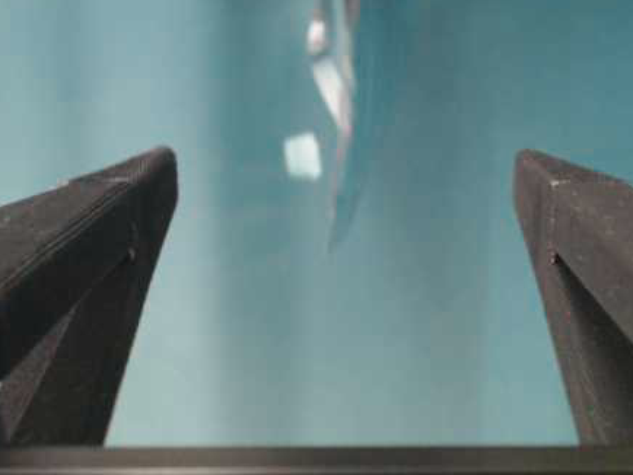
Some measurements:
Not the length, the width: how wide is the tiny white scrap? Give it in mm. No need to be exact. Tell me briefly.
Answer: About 14 millimeters, judging by the image.
How far does the camera sit from the tiny white scrap? Give it in mm. No need to be exact. Tell me briefly.
Answer: Around 360 millimeters.
